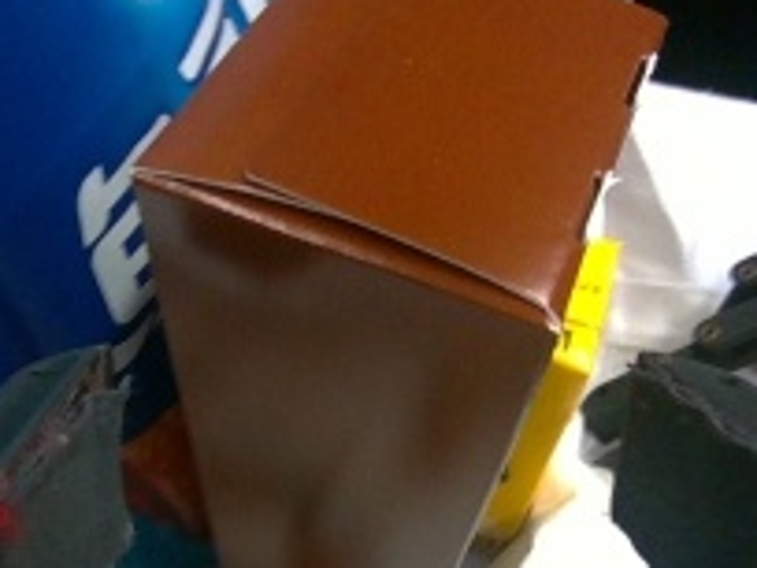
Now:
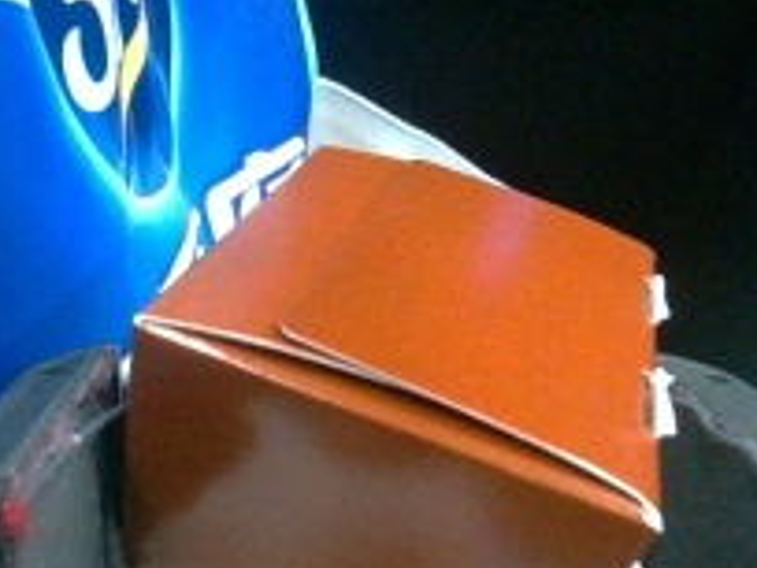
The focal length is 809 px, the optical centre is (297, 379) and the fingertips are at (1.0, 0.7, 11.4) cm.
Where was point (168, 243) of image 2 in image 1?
[187, 20]
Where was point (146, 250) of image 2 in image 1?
[163, 34]
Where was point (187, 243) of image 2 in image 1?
[208, 18]
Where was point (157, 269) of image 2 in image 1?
[177, 50]
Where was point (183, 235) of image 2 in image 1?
[204, 10]
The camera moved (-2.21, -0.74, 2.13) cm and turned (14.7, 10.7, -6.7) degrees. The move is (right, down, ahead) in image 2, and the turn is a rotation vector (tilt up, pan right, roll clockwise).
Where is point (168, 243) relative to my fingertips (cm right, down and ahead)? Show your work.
Same point in image 1: (187, 20)
Lens distortion: small
Corrected for the turn = (187, 20) rotated by (-14.7, -10.7, 6.7) degrees = (72, 221)
Disparity in x = 72 - 168 = -96 px
Pixels from centre = 72 - 297 = -225 px
Depth = (focal length * move right - pixels from centre * move ahead) / disparity = (809 * (-2.21) - (-225) * 2.13) / (-96) = (-1787.89 - (-479.25)) / (-96) = -1308.64 / (-96) = 13.6 cm
Right of the camera = (x - centre x) * depth / focal length = (168 - 297) * 13.6 / 809 = -2.2 cm
Down from the camera = (y - centre y) * depth / focal length = (243 - 379) * 13.6 / 809 = -2.3 cm
Offset = (right, down, depth) - fingertips = (-2.2, -2.3, 13.6) - (1.0, 0.7, 11.4) = (-3.2, -3.0, 2.2) cm
Between the fingers? no
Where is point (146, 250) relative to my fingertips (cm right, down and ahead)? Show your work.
Same point in image 1: (163, 34)
Lens distortion: small
Corrected for the turn = (163, 34) rotated by (-14.7, -10.7, 6.7) degrees = (46, 229)
Disparity in x = 46 - 146 = -100 px
Pixels from centre = 46 - 297 = -251 px
Depth = (focal length * move right - pixels from centre * move ahead) / disparity = (809 * (-2.21) - (-251) * 2.13) / (-100) = (-1787.89 - (-534.63)) / (-100) = -1253.26 / (-100) = 12.5 cm
Right of the camera = (x - centre x) * depth / focal length = (146 - 297) * 12.5 / 809 = -2.3 cm
Down from the camera = (y - centre y) * depth / focal length = (250 - 379) * 12.5 / 809 = -2.0 cm
Offset = (right, down, depth) - fingertips = (-2.3, -2.0, 12.5) - (1.0, 0.7, 11.4) = (-3.3, -2.7, 1.1) cm
Between the fingers? no
